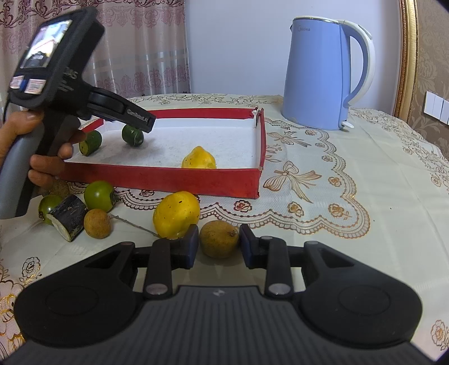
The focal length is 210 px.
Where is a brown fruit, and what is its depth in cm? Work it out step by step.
Pixel: (219, 243)
Edges: (219, 219), (219, 259)
Span in the image = 259 − 219 = 40 px
True span ≈ 2.7 cm
Depth = focal length × true span ÷ span in the image = 210 × 2.7 ÷ 40 = 14.2 cm
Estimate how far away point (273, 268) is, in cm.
6.9
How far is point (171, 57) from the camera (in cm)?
119.3
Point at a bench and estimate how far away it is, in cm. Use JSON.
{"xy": [351, 210], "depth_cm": 18.6}
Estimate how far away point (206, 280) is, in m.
0.137
